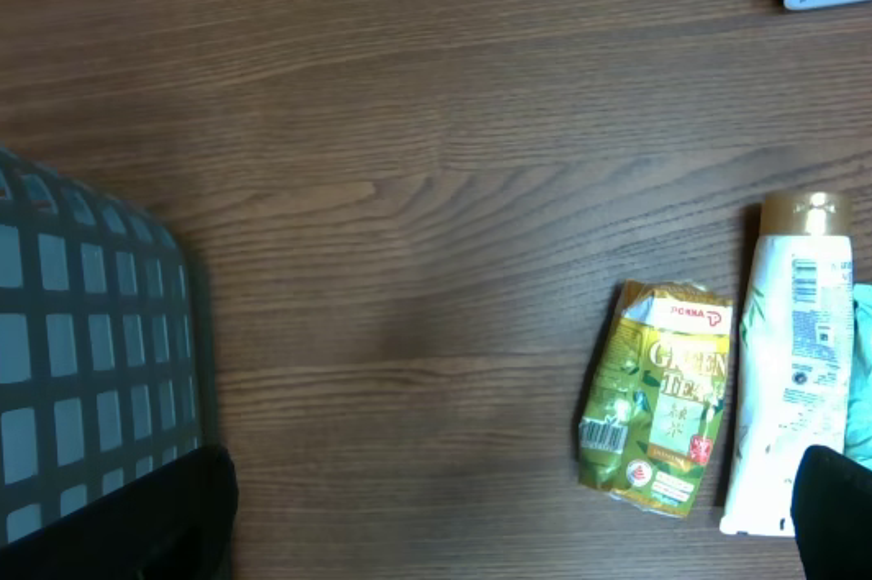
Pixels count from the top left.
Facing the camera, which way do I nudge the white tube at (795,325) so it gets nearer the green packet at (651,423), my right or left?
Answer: Right.
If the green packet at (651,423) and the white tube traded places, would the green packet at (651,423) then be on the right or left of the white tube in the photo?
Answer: Right.
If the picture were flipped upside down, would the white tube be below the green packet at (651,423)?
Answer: Yes.
